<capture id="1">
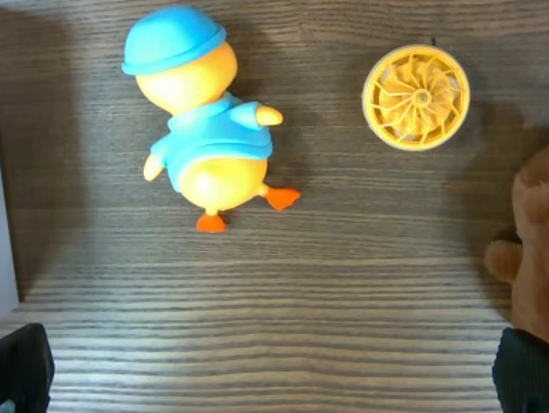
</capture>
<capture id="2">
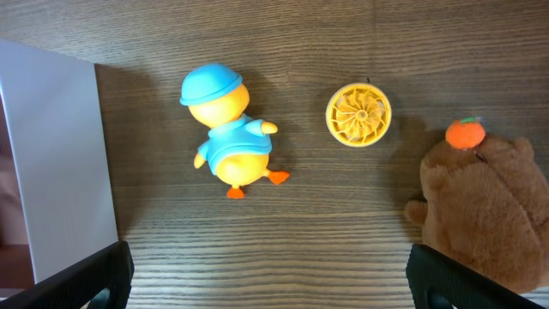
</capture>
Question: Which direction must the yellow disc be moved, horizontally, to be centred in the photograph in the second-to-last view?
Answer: Left

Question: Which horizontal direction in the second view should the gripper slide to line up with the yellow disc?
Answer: Right

